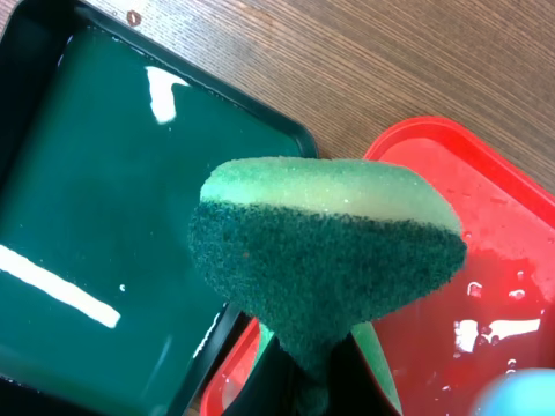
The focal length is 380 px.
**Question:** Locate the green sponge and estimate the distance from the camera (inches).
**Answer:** (x=326, y=260), 2.7 inches

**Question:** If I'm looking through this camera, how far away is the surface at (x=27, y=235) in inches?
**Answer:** 10.8 inches

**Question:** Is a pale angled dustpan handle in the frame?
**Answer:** nope

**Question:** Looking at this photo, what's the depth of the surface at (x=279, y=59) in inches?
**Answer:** 10.1 inches

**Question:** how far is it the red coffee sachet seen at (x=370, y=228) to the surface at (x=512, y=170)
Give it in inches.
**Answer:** I can't spot any red coffee sachet.

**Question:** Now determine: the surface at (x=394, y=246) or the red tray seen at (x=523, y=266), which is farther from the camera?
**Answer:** the red tray seen at (x=523, y=266)

